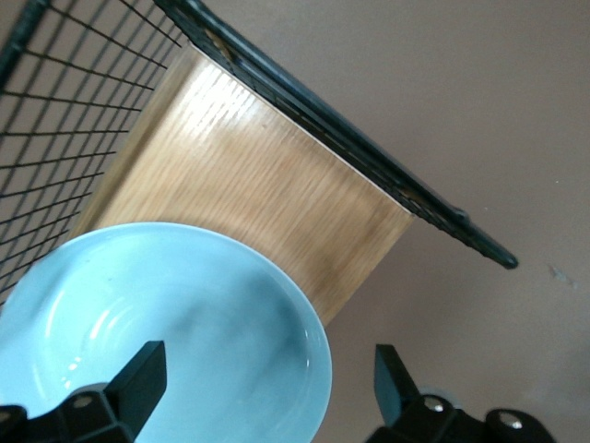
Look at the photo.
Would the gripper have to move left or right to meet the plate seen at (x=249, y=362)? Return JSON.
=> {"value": "left"}
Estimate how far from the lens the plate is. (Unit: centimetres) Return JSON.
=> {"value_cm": 21.4}
